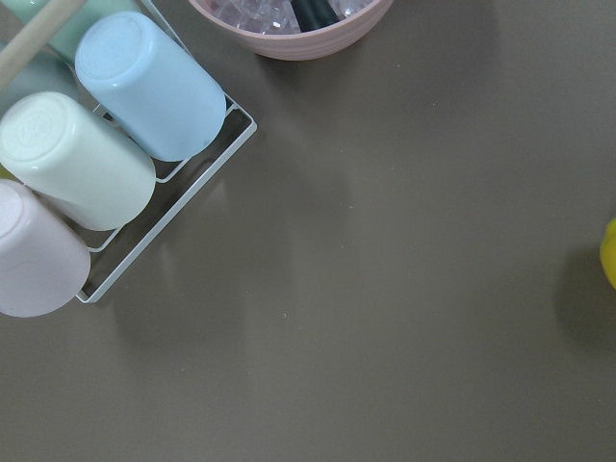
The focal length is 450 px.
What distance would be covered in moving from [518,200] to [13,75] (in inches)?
15.08

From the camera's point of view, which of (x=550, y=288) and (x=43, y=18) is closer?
(x=43, y=18)

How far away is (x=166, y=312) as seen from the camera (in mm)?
407

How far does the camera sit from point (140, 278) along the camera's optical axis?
415mm

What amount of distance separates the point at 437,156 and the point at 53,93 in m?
0.298

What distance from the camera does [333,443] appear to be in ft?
1.222

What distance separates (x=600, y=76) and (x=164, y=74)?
0.362 m

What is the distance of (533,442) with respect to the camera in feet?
1.157

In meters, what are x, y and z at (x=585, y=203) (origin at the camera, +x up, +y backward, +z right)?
(0.025, -0.373, 0.232)

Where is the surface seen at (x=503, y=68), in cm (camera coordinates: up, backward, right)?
(14.7, -39.9, 17.4)

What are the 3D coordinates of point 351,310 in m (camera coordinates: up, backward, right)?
(-0.066, -0.386, 0.037)

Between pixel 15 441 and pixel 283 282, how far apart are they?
288 millimetres

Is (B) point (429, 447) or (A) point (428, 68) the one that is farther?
(A) point (428, 68)

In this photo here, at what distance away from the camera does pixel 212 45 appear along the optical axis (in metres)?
0.440

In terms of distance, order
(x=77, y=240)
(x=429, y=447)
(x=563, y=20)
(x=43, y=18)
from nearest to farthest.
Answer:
(x=43, y=18) → (x=77, y=240) → (x=429, y=447) → (x=563, y=20)

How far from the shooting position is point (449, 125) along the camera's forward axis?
398mm

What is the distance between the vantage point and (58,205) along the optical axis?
30.3cm

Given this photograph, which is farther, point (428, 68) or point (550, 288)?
point (428, 68)

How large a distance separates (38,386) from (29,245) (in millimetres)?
196

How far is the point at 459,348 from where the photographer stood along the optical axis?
0.370 m

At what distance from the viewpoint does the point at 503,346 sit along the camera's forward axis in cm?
36.6

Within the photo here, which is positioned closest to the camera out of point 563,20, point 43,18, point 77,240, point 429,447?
point 43,18

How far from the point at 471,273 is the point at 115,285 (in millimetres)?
319
